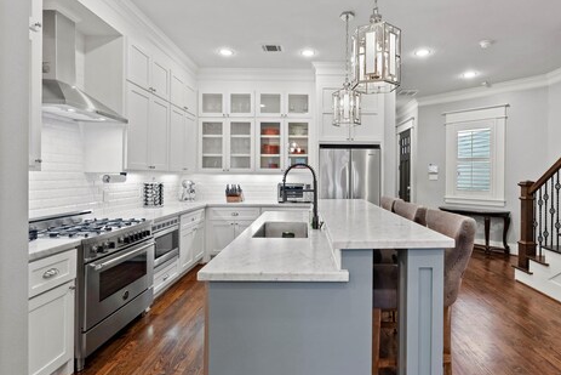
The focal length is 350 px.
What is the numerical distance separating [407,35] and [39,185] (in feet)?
12.3

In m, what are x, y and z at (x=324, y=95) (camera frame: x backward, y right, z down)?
(-4.81, 0.62, -1.29)

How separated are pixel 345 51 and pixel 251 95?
5.20ft

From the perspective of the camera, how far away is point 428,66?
15.5ft

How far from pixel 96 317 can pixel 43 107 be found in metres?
1.46

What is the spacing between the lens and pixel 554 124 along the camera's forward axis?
497 cm

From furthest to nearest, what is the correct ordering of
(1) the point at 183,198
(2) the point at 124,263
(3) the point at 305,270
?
(1) the point at 183,198 > (2) the point at 124,263 > (3) the point at 305,270

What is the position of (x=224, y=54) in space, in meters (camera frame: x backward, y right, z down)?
(-4.55, -0.70, -1.73)

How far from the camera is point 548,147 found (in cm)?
510

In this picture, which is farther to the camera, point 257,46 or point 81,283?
point 257,46

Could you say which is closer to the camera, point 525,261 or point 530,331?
point 530,331

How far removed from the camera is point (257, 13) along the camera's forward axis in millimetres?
3379

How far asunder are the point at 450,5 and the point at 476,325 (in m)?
2.82

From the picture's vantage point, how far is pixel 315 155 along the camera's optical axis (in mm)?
4920

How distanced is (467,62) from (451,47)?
2.32 ft

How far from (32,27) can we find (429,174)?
618 centimetres

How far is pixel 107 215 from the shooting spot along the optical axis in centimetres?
343

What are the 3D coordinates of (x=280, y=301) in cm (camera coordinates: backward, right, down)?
(-146, 1, 47)

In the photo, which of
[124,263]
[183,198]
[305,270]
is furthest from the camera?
[183,198]

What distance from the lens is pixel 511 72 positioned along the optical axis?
4.90 meters

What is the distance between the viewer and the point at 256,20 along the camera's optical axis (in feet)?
11.5

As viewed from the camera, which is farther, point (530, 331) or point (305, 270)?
point (530, 331)

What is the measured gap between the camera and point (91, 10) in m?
2.82
